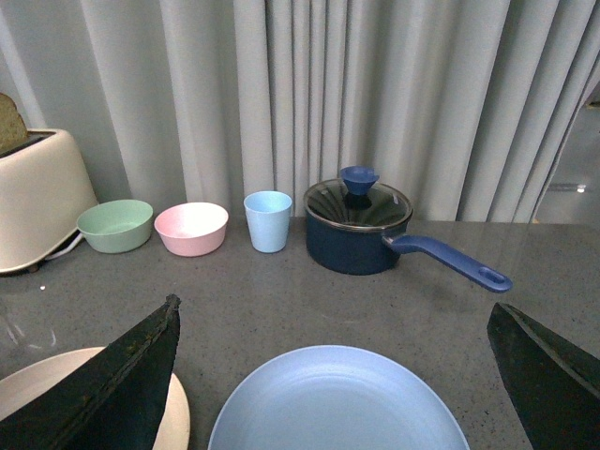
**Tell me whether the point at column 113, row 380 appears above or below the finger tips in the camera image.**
below

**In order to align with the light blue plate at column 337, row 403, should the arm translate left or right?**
right

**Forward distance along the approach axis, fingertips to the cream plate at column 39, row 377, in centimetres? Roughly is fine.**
about 17 cm

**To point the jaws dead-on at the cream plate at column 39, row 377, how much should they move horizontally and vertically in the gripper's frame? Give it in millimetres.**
left by 269 mm / down by 243 mm

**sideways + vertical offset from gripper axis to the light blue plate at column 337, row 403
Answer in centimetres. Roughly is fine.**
right by 3 cm / down by 27 cm

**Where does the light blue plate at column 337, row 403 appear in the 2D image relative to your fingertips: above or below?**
below

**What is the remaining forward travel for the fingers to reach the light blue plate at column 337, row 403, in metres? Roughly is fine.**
about 0.16 m

